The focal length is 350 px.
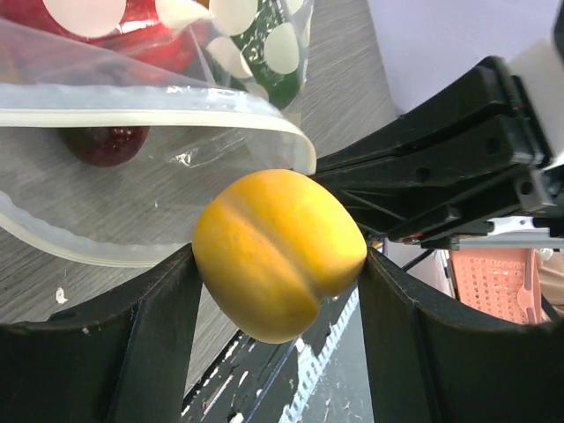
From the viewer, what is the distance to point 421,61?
617mm

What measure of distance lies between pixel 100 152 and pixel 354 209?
0.153 metres

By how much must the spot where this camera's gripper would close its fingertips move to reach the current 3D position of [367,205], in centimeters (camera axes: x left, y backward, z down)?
(-5.4, -6.1, -2.1)

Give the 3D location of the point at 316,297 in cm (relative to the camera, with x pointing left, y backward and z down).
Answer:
(-1.1, -11.4, 2.8)

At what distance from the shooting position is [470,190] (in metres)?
0.171

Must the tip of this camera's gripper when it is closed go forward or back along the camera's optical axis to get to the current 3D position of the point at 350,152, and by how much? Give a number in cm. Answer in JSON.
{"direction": "forward", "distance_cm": 4.5}

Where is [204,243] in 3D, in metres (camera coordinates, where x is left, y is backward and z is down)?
(0.026, -0.117, 0.010)

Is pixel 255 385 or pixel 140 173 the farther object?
pixel 255 385

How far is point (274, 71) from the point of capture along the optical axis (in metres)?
0.209

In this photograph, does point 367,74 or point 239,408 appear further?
point 367,74

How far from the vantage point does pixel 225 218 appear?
0.382ft

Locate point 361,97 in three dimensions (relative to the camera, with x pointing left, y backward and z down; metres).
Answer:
(-0.120, -0.518, -0.174)

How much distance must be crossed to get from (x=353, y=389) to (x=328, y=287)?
392 mm

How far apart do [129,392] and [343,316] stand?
1.245 ft

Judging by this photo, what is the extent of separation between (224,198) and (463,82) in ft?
0.422

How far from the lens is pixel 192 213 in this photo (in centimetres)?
26.3

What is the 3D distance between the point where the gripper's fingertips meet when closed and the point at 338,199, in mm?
72

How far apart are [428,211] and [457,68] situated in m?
0.526

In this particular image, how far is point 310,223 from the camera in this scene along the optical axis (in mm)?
111

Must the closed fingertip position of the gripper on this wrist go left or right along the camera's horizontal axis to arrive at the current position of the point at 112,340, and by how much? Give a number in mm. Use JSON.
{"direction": "left", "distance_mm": 32}

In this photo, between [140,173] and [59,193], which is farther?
[140,173]

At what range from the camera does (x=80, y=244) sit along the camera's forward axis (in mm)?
198

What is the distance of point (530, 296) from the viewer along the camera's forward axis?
2.597 ft

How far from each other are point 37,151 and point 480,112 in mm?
225

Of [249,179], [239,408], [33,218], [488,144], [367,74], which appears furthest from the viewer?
[367,74]

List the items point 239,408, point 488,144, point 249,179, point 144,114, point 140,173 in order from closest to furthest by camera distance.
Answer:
point 144,114, point 249,179, point 488,144, point 140,173, point 239,408

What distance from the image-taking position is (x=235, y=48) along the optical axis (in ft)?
0.616
